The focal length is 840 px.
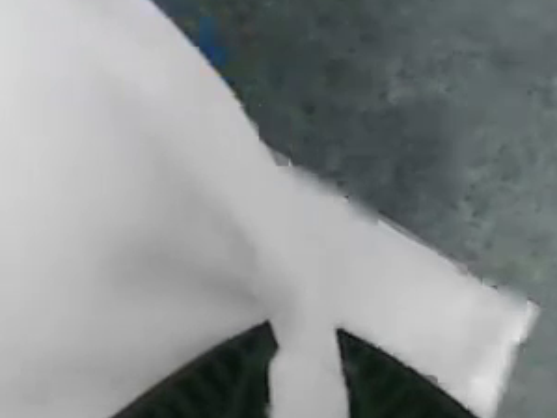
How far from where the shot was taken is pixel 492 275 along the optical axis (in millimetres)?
295

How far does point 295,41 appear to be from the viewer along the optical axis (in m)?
0.28

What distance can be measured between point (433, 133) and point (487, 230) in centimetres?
4.0

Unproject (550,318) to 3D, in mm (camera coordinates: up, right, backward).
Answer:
(-40, 99, -300)

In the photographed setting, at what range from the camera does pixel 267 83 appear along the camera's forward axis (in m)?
0.28

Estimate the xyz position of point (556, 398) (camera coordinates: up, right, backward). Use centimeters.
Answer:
(-6.9, 10.1, -29.8)

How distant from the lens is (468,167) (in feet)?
0.97

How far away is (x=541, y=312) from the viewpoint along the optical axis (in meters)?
0.30

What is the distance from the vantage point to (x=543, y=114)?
0.31 meters

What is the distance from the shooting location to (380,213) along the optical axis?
28.6 cm

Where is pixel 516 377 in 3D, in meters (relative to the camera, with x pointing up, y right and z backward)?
(-0.060, 0.085, -0.293)

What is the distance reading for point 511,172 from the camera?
0.30 metres

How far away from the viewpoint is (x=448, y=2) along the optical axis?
298 millimetres
